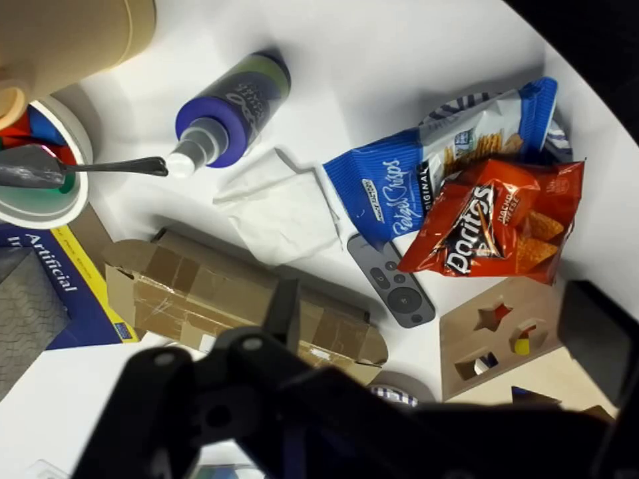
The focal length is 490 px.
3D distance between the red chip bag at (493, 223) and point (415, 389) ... 31 centimeters
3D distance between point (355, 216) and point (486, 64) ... 17 centimeters
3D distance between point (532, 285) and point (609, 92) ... 86 centimeters
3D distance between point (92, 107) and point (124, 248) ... 14 centimeters
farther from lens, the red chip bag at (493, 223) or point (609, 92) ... point (609, 92)
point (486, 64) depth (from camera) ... 40 centimeters
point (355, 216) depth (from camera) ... 44 centimeters
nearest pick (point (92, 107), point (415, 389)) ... point (92, 107)
